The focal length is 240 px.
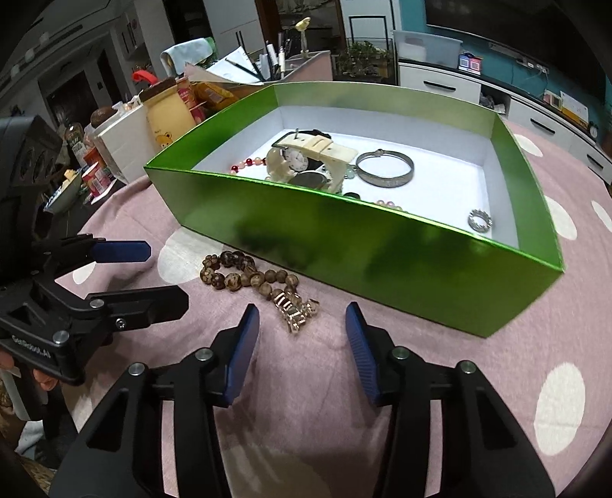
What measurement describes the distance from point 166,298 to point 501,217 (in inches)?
8.74

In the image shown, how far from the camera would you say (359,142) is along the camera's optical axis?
25.3 cm

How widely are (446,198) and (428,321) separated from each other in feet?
0.385

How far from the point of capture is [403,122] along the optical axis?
8.57 inches

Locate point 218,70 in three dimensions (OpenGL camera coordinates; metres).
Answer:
(-0.186, 0.394, -0.384)

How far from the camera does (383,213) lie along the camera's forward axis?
0.264ft

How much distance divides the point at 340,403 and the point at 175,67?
64.2 cm

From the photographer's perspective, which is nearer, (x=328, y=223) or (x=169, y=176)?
(x=328, y=223)

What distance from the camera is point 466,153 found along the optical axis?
200 mm

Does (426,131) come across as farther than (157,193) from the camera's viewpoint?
No

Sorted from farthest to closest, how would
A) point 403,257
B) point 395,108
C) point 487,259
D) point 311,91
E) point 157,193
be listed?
point 157,193, point 311,91, point 395,108, point 403,257, point 487,259

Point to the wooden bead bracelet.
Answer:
(244, 274)

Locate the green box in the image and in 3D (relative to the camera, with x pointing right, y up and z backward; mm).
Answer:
(382, 245), at (33, 2, -94)

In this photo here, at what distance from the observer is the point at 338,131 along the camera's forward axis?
27.0cm

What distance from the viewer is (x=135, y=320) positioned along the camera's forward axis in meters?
0.080

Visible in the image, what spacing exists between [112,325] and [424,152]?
303mm

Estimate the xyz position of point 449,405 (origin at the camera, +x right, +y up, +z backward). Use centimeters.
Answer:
(5.2, -5.5, -5.7)

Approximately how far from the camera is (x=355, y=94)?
0.220 metres

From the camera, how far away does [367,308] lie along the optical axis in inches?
5.26

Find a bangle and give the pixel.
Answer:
[384,168]
